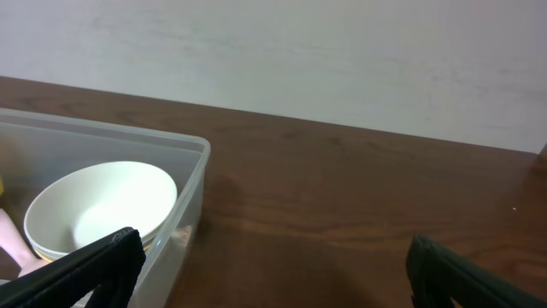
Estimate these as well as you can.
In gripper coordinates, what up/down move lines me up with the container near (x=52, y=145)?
4.8 centimeters down
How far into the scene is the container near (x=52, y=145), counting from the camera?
30.7 centimeters
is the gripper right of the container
Yes
